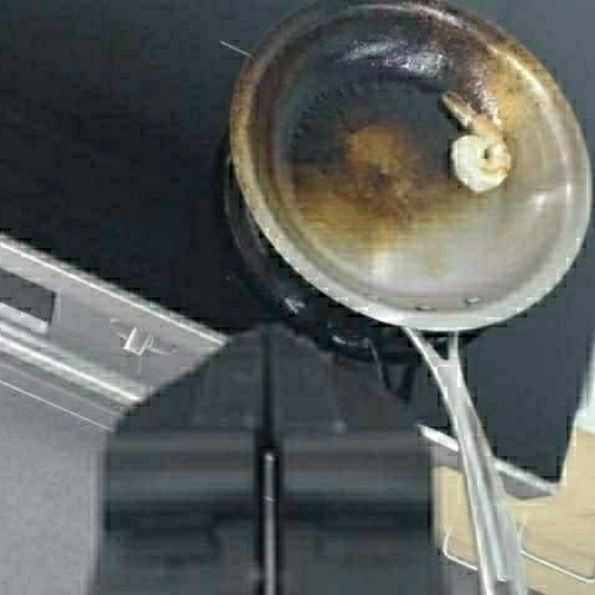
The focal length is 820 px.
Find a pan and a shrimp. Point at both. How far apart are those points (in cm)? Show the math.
Pan: at (410, 161), depth ≈ 48.9 cm
Shrimp: at (481, 159), depth ≈ 48.8 cm
Gap in the image plane ≈ 4.2 cm
Depth gap = 48.9 - 48.8 = 0.1 cm
Straight-line distance = sqrt(gap in the image plane^2 + depth gap^2) = sqrt(4.2^2 + 0.1^2) = 4.2 cm
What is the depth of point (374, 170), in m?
0.482
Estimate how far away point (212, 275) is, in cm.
43.1
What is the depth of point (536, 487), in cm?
48.8
